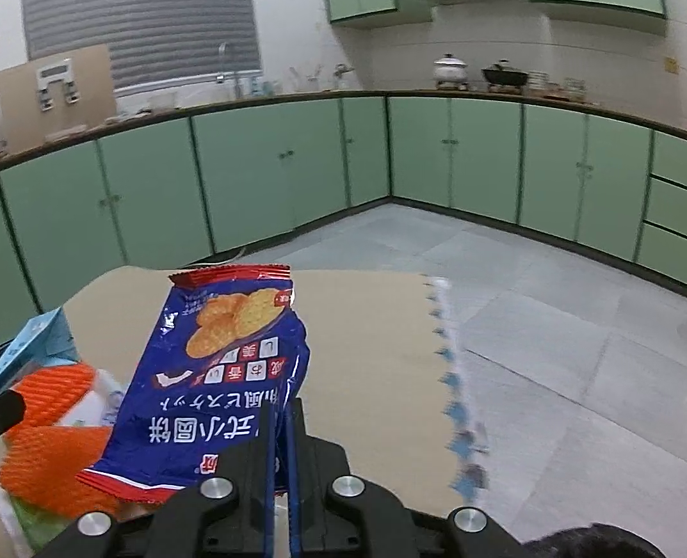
Find the distance between the surface at (215,425) and the camera.
Answer: The depth is 0.4 feet.
How far from the camera would you say the surface at (264,128) is?
Answer: Depth: 6.0 feet.
Tell me whether the surface at (406,214) is closer to the camera than the surface at (153,379).
Answer: no
What's the range from the camera to the surface at (444,41)?
Answer: 8.0 feet.
From the camera's point of view, is the surface at (165,146) more than 2 feet away?
Answer: yes
the depth at the surface at (27,187)?
Answer: Close to 3.7 feet.
In three-dimensional space, how far apart are the surface at (153,379) and the surface at (406,214)?
Answer: 8.1 feet or so.
